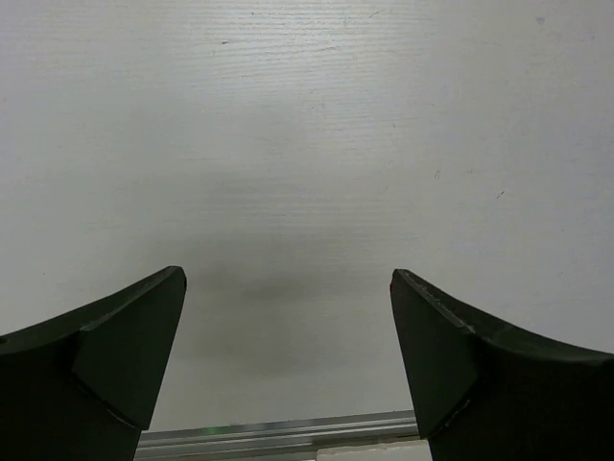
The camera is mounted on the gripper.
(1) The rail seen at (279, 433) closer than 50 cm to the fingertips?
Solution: yes
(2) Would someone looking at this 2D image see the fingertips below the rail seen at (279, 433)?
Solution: no
